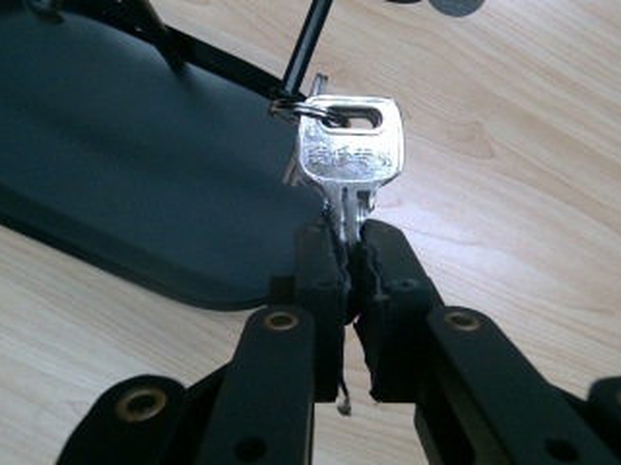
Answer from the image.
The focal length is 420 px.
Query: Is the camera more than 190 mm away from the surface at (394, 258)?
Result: nope
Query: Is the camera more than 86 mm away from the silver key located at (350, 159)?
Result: yep
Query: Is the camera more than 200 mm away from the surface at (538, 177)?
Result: yep
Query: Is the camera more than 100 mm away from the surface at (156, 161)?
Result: yep
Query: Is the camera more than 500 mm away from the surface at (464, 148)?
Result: nope
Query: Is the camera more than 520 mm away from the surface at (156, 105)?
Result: nope
